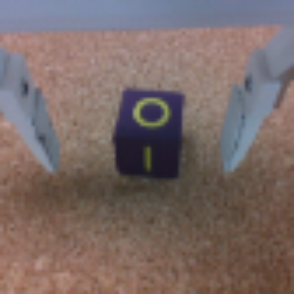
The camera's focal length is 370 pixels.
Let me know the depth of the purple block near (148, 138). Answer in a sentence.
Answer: From where the picture was taken, the purple block near (148, 138) is about 18.5 cm away.
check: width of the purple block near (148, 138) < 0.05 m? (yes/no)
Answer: Yes
